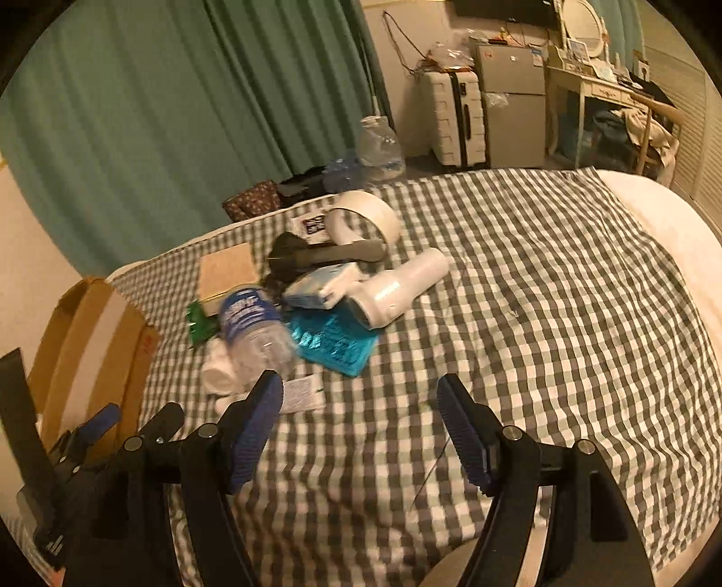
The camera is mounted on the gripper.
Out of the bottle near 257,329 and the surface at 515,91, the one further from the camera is the surface at 515,91.
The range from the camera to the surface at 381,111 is 57 inches.
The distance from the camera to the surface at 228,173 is 51 inches.
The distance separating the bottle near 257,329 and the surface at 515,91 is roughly 61 inches.
